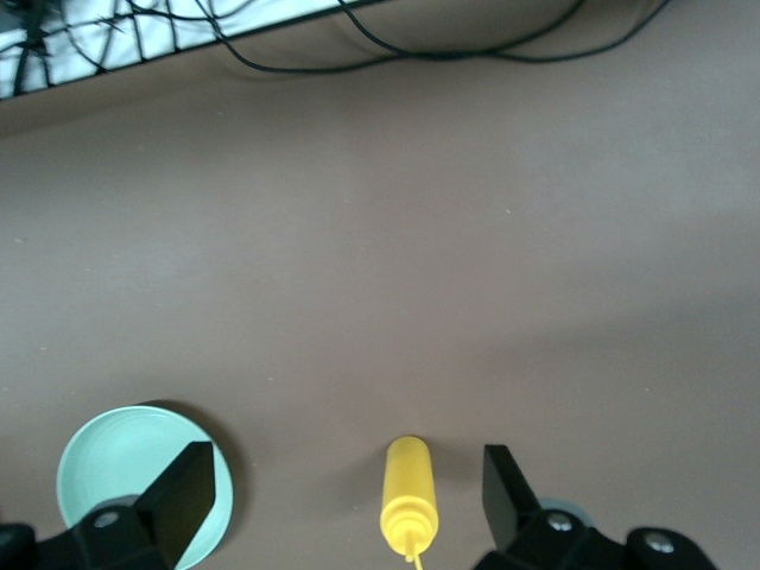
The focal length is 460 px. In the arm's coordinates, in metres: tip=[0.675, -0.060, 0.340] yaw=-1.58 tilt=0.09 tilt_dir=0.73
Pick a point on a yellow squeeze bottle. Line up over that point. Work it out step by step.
Yellow squeeze bottle: at (410, 511)
Going straight down, the gripper lands at: (389, 326)
Offset right in the image: about 0.020 m
Offset up in the image: about -0.128 m
Image right, in the arm's axes = (cos(yaw), sin(yaw)) = (cos(-1.58), sin(-1.58)) = (-0.009, -1.000)
Image up, in the arm's axes = (-sin(yaw), cos(yaw)) = (1.000, -0.009)
Move = offset right * image right + offset up * image up = 0.020 * (-0.009, -1.000) + (-0.128) * (1.000, -0.009) = (-0.128, -0.019) m
Goal = tip + move = (0.675, -0.060) + (-0.128, -0.019) = (0.547, -0.079) m
Length of the move = sqrt((-0.128)^2 + (-0.019)^2) = 0.129 m
Lined up to begin with (within 0.02 m)? 0.129 >= 0.02, so no
